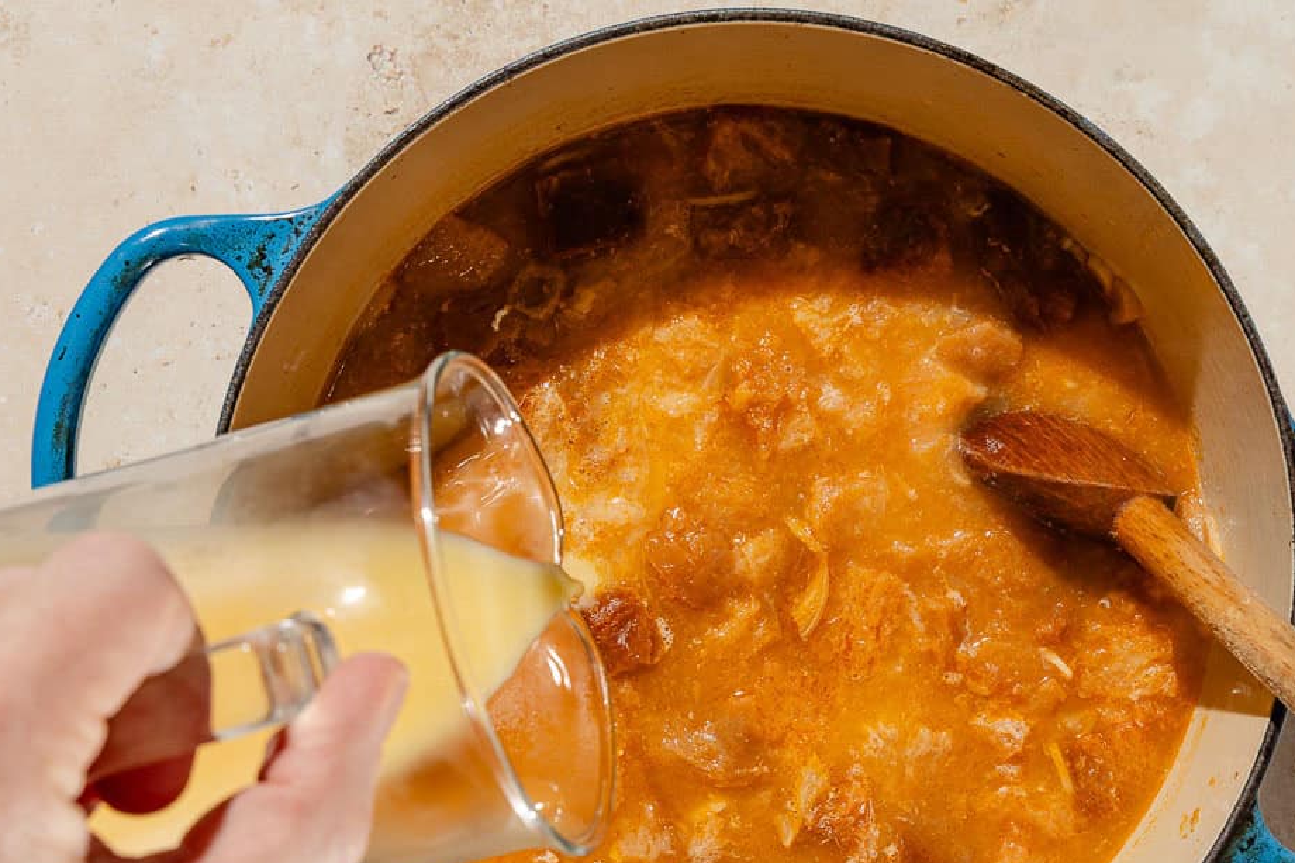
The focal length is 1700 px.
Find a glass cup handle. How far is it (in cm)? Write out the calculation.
Location: (268, 672)
Opposite edges: (211, 721), (327, 627)
Apparent span = sqrt((327 - 211)^2 + (721 - 627)^2) = 149 px
True span: about 2.5 cm
Distance = focal length * true span / apparent span = 1700 * 2.5 / 149 = 28.5 cm
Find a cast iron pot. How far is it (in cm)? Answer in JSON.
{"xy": [1187, 345], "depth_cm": 44.1}
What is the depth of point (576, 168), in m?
0.455
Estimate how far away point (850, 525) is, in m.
0.440
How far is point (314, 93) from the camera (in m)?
0.468
